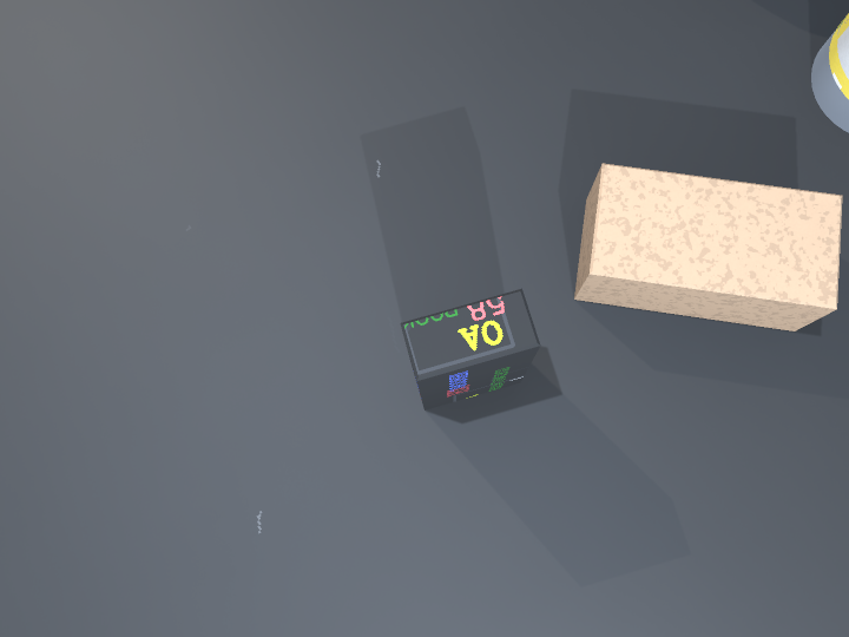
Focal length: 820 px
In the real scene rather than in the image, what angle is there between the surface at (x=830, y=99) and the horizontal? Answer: 90 degrees
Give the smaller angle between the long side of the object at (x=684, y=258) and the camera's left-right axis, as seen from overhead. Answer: 9 degrees
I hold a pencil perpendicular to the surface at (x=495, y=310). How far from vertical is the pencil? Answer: 0 degrees
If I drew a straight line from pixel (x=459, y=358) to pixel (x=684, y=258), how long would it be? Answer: 9 centimetres
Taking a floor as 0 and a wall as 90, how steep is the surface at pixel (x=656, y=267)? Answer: 0 degrees
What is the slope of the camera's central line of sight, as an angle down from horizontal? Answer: 77 degrees
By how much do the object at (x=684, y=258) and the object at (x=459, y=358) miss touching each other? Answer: 3 centimetres
